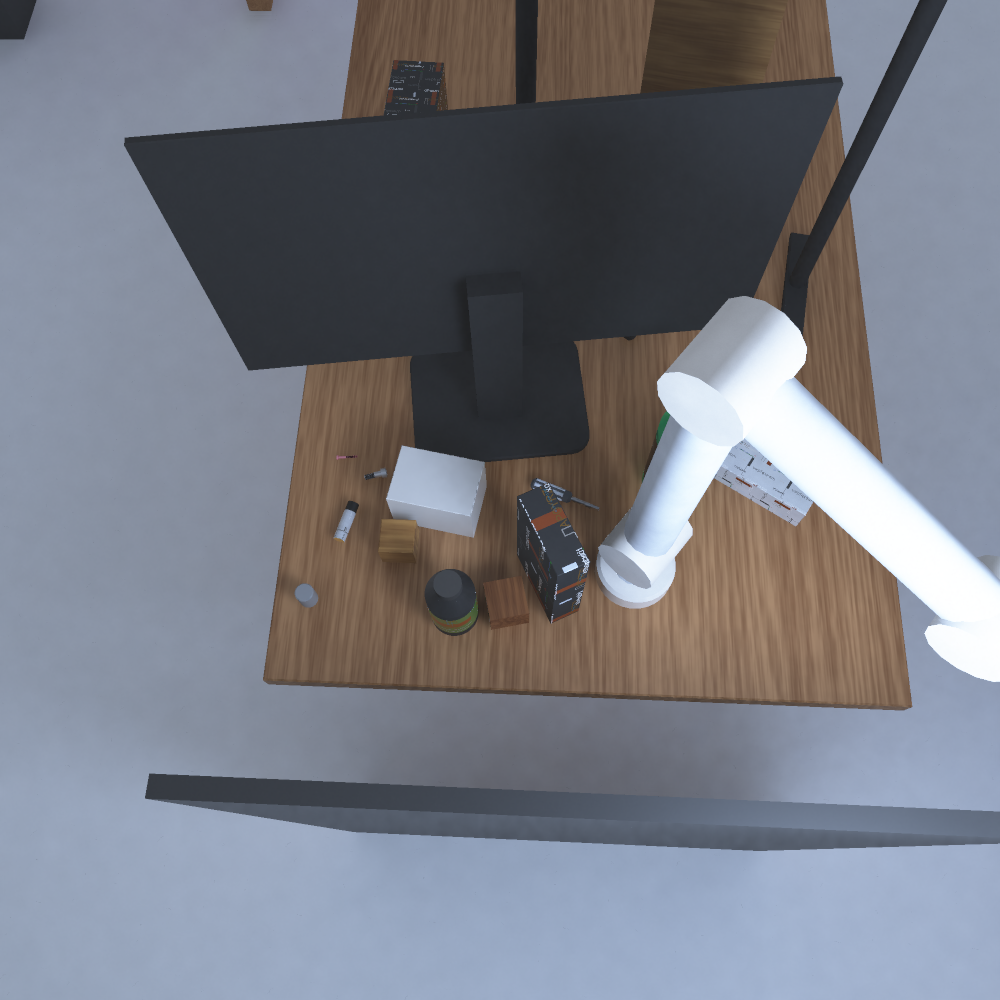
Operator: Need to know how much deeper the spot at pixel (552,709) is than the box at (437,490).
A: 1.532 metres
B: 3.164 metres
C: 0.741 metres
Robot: C
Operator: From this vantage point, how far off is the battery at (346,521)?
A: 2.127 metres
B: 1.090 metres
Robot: B
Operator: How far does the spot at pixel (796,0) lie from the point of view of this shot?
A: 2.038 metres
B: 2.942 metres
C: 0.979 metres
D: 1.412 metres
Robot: D
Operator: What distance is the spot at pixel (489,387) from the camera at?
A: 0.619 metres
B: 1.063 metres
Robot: B
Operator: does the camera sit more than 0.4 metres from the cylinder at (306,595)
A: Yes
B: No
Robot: A
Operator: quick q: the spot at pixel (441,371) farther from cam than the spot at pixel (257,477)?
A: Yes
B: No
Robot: B
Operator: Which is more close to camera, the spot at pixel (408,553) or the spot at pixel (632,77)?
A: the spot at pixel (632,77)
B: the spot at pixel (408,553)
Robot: B
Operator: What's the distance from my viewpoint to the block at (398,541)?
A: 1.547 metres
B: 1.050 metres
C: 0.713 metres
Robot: B
